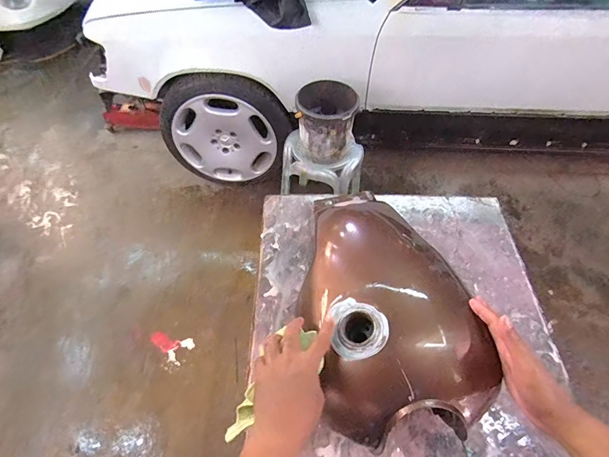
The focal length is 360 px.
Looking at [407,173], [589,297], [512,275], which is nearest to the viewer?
[512,275]

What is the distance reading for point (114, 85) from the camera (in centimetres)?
152.8

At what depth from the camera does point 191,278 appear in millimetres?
1573

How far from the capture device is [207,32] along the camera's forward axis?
1392mm

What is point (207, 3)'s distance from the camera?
1.336m

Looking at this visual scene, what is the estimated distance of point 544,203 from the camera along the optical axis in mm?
1707

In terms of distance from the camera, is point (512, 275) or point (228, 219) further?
point (228, 219)

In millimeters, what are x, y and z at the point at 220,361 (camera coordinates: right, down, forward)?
(-331, 528, 1409)

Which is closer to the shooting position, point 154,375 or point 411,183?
point 154,375

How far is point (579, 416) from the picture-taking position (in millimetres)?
393

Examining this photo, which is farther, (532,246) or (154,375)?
(532,246)

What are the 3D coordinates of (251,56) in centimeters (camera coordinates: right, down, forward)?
(-21.0, -68.3, 141.0)

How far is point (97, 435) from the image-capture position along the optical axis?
1.218m

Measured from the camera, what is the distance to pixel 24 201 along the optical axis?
1.775 m

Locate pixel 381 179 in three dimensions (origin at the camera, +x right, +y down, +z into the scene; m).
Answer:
(0.428, -0.271, 1.980)

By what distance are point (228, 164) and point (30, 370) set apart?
1144 millimetres

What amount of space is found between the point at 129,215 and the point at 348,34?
51.68 inches

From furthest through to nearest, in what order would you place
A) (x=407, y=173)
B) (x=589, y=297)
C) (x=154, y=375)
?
1. (x=407, y=173)
2. (x=589, y=297)
3. (x=154, y=375)

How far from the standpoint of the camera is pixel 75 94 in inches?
88.59

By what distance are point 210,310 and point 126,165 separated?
994 mm

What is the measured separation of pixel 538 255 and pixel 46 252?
2.212 meters

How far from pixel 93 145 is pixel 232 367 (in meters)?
1.491

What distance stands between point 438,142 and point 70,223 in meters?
1.816
